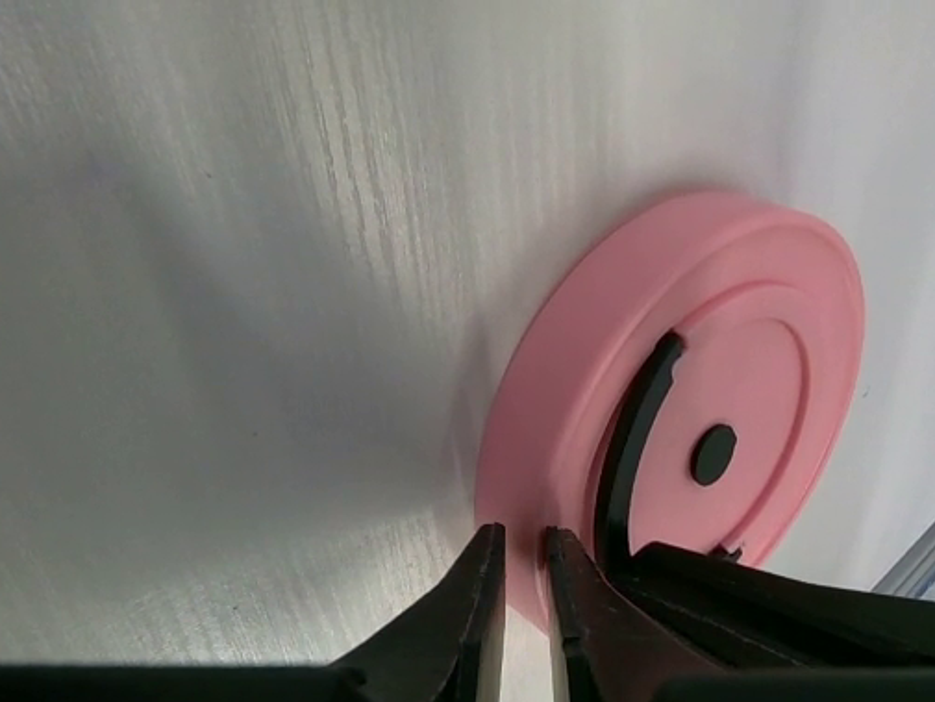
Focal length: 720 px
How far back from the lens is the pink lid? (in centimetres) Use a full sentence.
Relative to the camera, the pink lid sits at a depth of 15.4 centimeters.
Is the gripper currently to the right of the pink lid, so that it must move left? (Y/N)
N
